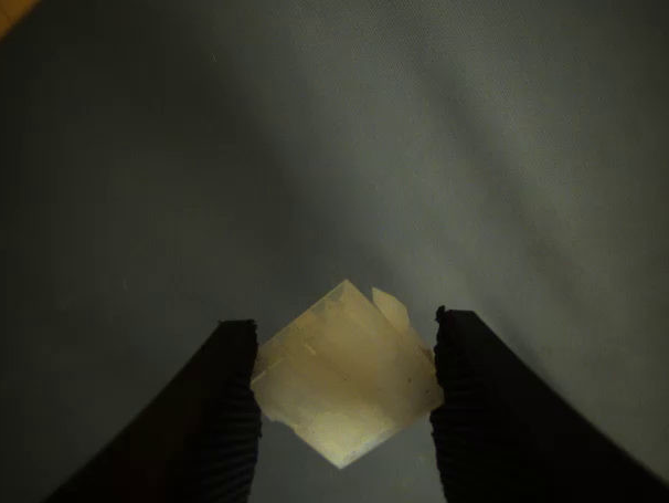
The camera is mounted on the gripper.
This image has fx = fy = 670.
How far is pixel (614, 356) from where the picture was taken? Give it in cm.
20.4 cm

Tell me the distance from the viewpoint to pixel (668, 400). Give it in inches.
8.2 in

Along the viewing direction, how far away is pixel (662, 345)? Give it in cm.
20.2 cm

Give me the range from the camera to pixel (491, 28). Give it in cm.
17.3 cm

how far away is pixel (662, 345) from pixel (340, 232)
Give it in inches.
4.1 in

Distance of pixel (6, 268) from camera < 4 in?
no

